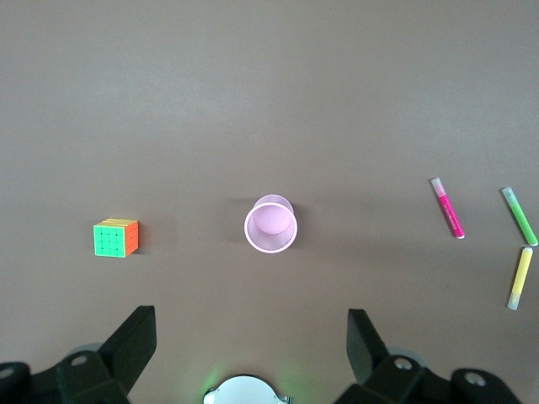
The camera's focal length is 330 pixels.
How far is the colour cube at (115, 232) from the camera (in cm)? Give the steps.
Physical size ≈ 7.3 cm
Edge pixels: (115, 256), (116, 219)
Size in pixels = sqrt((116 - 115)^2 + (256 - 219)^2) = 37 px
Distance = focal length * physical size / size in pixels = 330 * 7.3 / 37 = 65.1 cm
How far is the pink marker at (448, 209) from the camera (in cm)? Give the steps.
Physical size ≈ 13.2 cm
Edge pixels: (434, 178), (461, 238)
Size in pixels = sqrt((461 - 434)^2 + (238 - 178)^2) = 66 px
Distance = focal length * physical size / size in pixels = 330 * 13.2 / 66 = 66.0 cm
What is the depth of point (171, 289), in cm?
69.2
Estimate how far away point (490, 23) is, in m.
0.57
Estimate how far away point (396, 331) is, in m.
0.69
